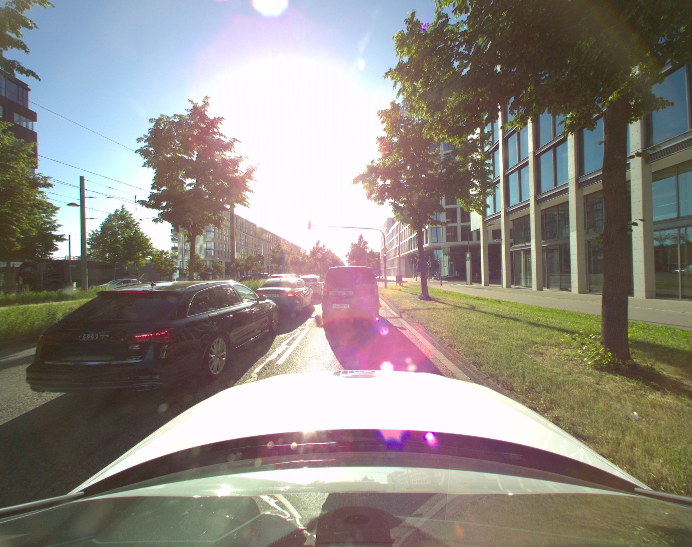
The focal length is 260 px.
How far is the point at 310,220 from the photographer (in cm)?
2339

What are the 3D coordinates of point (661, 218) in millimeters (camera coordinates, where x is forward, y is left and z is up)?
(13824, -16566, 2795)

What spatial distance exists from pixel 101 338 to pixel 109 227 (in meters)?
41.2

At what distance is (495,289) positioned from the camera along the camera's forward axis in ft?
72.9

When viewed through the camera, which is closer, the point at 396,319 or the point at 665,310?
the point at 396,319

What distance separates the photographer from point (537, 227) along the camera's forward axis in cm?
2038

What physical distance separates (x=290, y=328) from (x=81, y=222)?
72.6 ft

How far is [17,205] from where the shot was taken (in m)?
14.4

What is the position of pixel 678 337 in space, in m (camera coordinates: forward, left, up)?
(5.73, -7.25, -1.43)

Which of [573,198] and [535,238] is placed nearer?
[573,198]

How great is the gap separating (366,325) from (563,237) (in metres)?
20.7

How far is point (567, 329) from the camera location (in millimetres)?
6188

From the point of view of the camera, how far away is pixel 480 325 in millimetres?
6878

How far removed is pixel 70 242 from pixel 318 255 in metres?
45.3

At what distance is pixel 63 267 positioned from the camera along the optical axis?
30.3 metres

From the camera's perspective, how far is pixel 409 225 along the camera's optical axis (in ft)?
46.6

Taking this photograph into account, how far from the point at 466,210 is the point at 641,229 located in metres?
8.31

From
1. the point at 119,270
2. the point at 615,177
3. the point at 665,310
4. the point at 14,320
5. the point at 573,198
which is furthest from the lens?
the point at 119,270

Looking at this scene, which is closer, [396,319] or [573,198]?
[396,319]

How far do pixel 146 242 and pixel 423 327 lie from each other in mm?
26575

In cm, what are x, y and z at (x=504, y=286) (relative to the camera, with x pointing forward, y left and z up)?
(2480, -1477, -135)

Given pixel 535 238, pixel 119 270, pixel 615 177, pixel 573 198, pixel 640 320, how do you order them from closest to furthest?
pixel 615 177 < pixel 640 320 < pixel 573 198 < pixel 535 238 < pixel 119 270

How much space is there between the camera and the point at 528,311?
9337 millimetres
